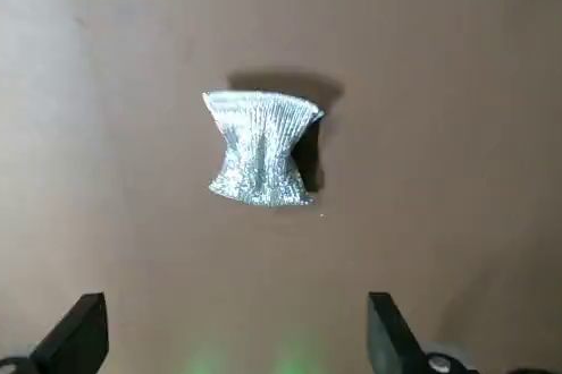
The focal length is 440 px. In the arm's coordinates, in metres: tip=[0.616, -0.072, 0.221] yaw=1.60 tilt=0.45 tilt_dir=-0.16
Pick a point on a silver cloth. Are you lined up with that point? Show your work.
Silver cloth: at (261, 125)
Where the gripper would land: (279, 66)
Offset right in the picture ≈ -0.012 m
Offset up in the picture ≈ -0.038 m
Picture right, in the arm's axes = (cos(yaw), sin(yaw)) = (cos(1.60), sin(1.60)) = (-0.029, 1.000)
Picture up, in the arm's axes = (-sin(yaw), cos(yaw)) = (-1.000, -0.029)
Move = offset right * picture right + offset up * picture up = -0.012 * (-0.029, 1.000) + (-0.038) * (-1.000, -0.029) = (0.038, -0.011) m
Goal = tip + move = (0.616, -0.072) + (0.038, -0.011) = (0.654, -0.083) m
Length of the move = sqrt(0.038^2 + (-0.011)^2) = 0.040 m
Lined up (within 0.02 m)? 0.040 >= 0.02, so no
